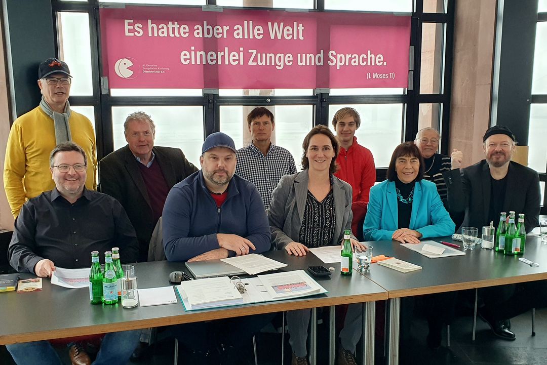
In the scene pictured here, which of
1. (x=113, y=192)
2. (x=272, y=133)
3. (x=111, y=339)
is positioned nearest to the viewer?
(x=111, y=339)

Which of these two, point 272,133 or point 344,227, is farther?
point 272,133

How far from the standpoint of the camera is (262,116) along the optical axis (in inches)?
146

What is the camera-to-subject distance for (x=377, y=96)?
15.6 ft

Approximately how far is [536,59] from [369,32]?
1693 millimetres

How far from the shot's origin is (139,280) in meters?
2.12

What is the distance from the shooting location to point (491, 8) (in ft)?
14.8

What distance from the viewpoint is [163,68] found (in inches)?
161

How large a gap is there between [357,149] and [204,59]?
163 centimetres

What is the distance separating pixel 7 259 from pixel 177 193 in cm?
196

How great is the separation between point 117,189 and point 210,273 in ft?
4.28

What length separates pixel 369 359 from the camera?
213cm

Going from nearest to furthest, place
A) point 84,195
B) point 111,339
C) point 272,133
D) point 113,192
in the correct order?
point 111,339, point 84,195, point 113,192, point 272,133

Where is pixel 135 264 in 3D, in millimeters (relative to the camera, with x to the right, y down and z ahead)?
(-726, 433, 2383)

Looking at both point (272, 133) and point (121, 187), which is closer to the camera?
point (121, 187)

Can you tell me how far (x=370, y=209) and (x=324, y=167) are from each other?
1.53 ft

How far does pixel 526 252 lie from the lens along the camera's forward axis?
2607 mm

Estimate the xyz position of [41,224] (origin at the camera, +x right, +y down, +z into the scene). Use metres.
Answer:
(-1.24, 0.22, 2.41)

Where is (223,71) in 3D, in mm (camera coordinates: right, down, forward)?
(-473, -1047, 4238)

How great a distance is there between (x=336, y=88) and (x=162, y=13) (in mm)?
1805

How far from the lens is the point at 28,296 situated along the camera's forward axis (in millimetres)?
1917

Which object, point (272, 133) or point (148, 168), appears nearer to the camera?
point (148, 168)

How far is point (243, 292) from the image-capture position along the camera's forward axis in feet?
6.46
